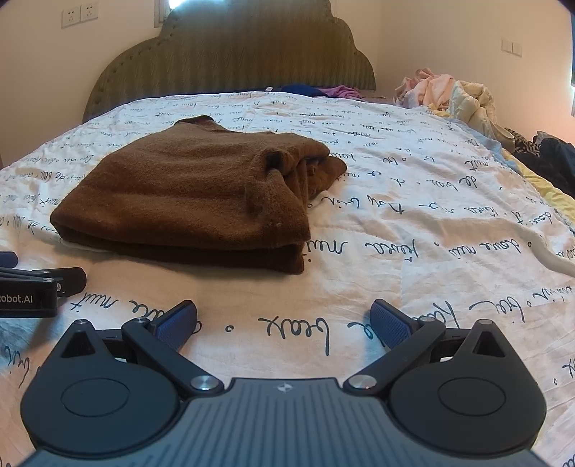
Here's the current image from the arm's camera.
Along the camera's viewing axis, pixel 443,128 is 506 millimeters out.
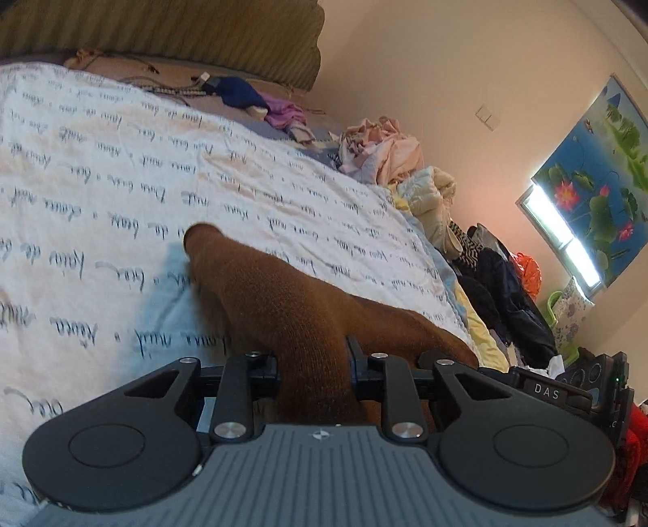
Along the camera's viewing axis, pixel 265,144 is 560 millimeters out.
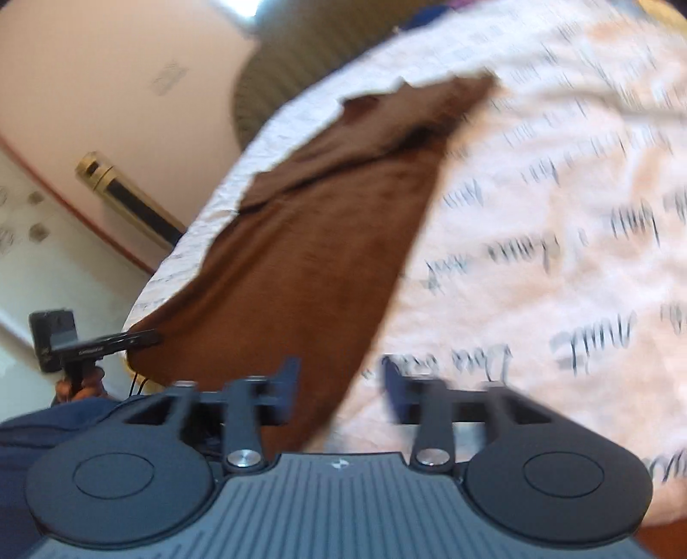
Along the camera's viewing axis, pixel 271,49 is 1065 millimeters out.
